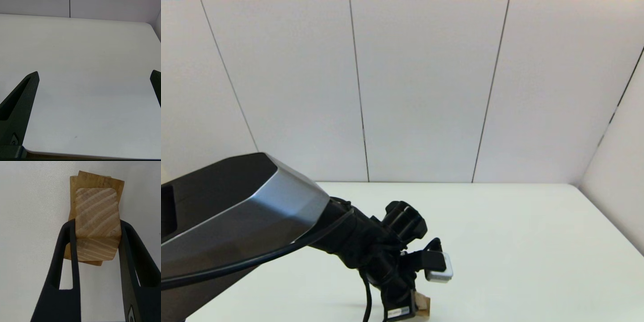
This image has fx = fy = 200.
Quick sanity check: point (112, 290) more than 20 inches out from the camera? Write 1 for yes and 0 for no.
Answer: 0
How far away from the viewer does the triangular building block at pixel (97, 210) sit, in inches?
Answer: 4.6
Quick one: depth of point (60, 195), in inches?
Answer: 6.4
